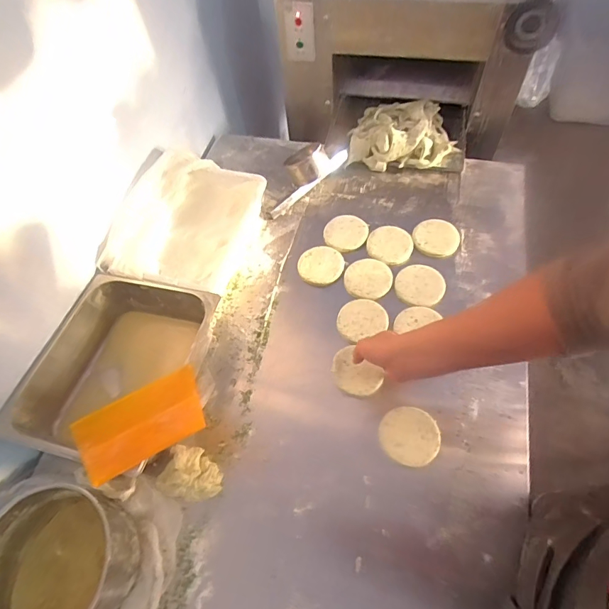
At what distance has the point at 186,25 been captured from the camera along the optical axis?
48.89 inches

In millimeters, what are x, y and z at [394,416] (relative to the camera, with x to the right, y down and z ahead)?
(150, 187, 684)

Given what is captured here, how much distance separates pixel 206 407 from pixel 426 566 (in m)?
0.427

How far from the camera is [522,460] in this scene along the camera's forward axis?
0.649 meters

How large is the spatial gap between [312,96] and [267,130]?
0.486 meters

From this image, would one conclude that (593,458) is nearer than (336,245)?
No

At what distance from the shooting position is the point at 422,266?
0.841 meters

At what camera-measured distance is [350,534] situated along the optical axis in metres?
0.630

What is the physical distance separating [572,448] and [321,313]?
1.137 metres

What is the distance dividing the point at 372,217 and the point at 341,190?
12.2 cm

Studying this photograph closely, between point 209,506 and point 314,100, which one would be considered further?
point 314,100

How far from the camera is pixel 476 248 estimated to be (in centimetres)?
87.6

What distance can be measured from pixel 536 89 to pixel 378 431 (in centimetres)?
118.0

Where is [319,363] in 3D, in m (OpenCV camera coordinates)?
(0.028, 0.113, 0.781)

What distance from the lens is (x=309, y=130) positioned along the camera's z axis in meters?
1.288

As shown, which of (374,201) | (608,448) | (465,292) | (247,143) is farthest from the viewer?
(608,448)

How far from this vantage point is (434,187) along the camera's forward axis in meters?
0.976

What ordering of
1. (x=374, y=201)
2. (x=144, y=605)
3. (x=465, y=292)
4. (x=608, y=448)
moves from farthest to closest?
(x=608, y=448) > (x=374, y=201) > (x=465, y=292) > (x=144, y=605)

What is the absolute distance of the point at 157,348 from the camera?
2.843 feet

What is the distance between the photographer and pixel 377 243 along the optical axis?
0.875m

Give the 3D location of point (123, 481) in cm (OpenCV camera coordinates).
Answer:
(-27.9, 27.3, 62.9)

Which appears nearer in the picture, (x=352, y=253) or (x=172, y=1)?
(x=352, y=253)

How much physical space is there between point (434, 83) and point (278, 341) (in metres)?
0.869
